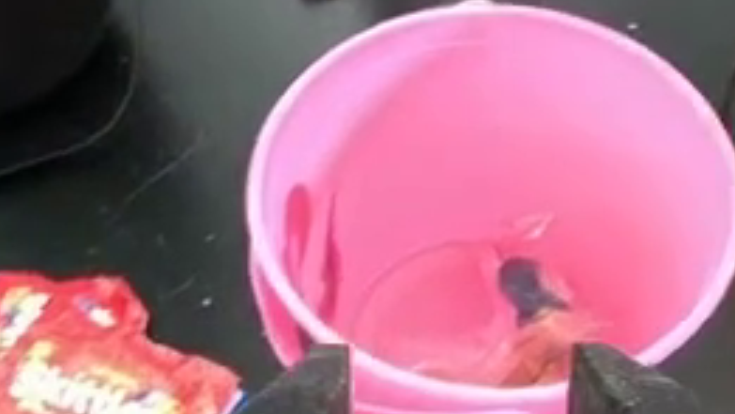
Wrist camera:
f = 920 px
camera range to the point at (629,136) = 313mm.
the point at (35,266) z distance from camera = 402mm.
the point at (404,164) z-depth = 348mm.
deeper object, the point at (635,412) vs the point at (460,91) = The point at (460,91).
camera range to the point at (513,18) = 310mm.
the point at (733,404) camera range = 345mm.
